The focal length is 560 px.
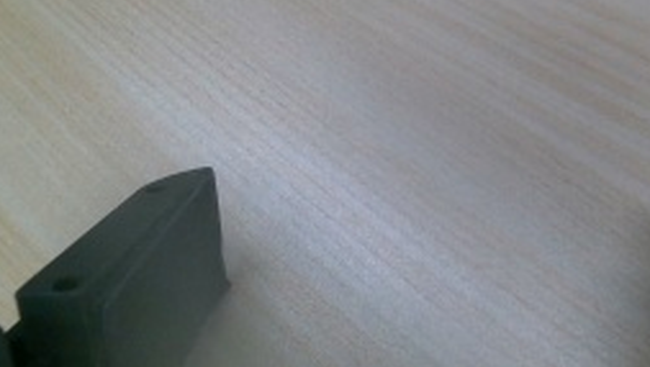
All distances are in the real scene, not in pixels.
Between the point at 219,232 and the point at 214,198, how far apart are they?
0.013m

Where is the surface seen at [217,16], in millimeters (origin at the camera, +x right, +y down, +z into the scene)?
(-25, -39, 135)

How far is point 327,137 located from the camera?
0.382 ft

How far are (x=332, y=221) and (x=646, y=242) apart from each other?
5.9 cm

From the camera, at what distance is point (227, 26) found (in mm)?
133

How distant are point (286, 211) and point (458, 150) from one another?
3.6 cm

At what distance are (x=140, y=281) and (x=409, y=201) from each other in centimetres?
5.4

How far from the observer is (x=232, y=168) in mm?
116

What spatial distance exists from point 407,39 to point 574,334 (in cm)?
7.2

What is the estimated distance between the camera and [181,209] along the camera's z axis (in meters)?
0.081

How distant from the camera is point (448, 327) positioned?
0.096m

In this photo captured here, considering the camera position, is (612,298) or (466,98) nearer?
(612,298)

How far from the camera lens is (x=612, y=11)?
0.398 ft

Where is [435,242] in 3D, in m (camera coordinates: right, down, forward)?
(0.021, 0.011, 0.103)

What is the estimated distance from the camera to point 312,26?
130 millimetres

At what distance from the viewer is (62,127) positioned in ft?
0.413

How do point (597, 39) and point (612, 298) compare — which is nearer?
point (612, 298)

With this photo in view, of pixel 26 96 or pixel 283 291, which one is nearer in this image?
pixel 283 291

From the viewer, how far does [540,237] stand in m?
0.101

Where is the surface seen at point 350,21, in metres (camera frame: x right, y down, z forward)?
(0.006, -0.038, 0.129)
